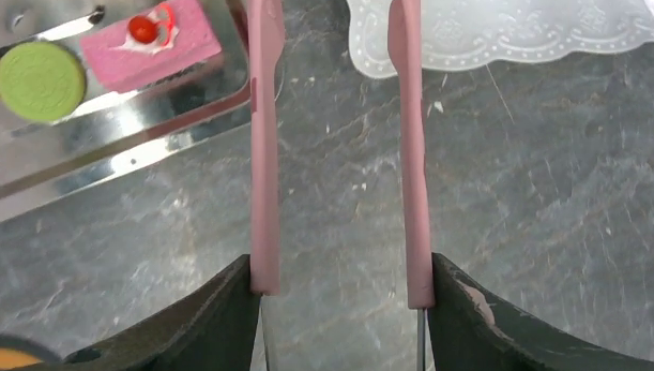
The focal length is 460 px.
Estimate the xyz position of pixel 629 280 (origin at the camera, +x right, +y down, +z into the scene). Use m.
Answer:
(0.226, 0.071, 0.331)

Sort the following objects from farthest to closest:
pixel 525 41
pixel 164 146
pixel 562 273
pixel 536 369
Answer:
1. pixel 562 273
2. pixel 525 41
3. pixel 164 146
4. pixel 536 369

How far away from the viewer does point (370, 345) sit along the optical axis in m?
0.308

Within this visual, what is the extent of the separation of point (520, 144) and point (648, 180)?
0.107 m

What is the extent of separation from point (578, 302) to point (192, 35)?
0.313 meters

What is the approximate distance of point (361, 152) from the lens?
30.1cm

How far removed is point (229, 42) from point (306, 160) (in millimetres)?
85

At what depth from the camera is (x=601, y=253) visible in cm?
32.7

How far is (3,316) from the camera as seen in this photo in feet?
0.913

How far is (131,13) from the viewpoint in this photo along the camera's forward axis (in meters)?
0.278

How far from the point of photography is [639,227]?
0.330 metres

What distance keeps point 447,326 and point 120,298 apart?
0.776ft

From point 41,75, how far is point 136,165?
0.229 ft

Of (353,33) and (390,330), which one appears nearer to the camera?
(353,33)

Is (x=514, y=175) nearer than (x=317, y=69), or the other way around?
(x=317, y=69)

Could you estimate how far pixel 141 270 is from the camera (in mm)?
287

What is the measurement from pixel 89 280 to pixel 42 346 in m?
0.049

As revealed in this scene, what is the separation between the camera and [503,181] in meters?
0.314

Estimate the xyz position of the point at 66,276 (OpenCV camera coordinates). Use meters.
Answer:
(-0.156, 0.055, 0.282)

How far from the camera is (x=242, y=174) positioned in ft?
0.957

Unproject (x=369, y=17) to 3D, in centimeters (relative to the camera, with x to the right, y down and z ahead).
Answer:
(2.6, -10.1, 28.3)

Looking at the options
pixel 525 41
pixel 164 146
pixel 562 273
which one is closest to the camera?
pixel 164 146

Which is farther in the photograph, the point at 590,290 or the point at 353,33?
the point at 590,290
